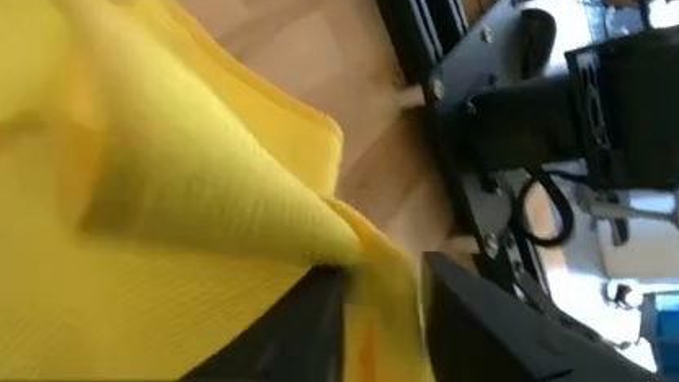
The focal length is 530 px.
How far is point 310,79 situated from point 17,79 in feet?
0.443

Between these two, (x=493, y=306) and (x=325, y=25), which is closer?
(x=493, y=306)

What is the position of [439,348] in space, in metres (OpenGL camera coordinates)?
(0.017, -0.027, -0.093)

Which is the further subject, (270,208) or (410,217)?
(410,217)

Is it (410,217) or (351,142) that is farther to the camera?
(410,217)

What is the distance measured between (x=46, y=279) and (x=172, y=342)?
40 mm

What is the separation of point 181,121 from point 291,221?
0.106ft

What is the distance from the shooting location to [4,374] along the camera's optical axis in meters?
0.129

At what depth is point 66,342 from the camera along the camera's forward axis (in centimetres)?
14.0

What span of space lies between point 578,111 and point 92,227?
260 mm

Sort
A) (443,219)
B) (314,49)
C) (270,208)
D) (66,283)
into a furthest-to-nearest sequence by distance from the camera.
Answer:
(443,219) > (314,49) > (66,283) > (270,208)

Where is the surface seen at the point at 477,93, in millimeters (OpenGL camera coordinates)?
(91, 64, -351)

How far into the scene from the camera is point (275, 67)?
0.231m

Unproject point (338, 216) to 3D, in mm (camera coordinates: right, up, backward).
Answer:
(0, -5, -103)

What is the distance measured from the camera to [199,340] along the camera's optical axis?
6.36 inches

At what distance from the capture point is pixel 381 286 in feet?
0.329

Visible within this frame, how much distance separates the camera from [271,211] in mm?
100

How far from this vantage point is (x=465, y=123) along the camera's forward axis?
342 mm

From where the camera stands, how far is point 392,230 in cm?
29.2

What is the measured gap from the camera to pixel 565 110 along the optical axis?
0.304 meters

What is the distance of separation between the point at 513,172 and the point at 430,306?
302 millimetres

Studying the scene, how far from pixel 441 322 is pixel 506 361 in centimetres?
2.5

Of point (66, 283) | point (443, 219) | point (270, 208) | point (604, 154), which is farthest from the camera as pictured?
point (443, 219)
